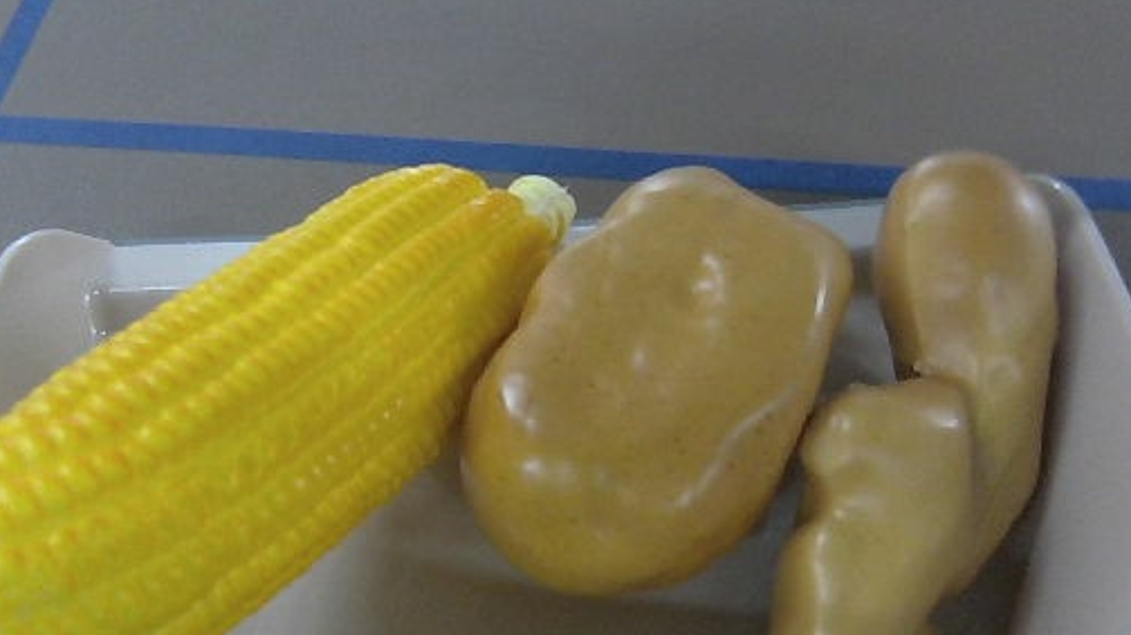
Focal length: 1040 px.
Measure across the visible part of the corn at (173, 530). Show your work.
Physical size ≈ 4.6 cm
Edge pixels: (60, 374), (237, 619)
Size in the image = sqrt((237 - 60)^2 + (619 - 374)^2) = 302 px
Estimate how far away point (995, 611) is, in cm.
20.4
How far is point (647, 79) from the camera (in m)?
0.284
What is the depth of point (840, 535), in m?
0.175
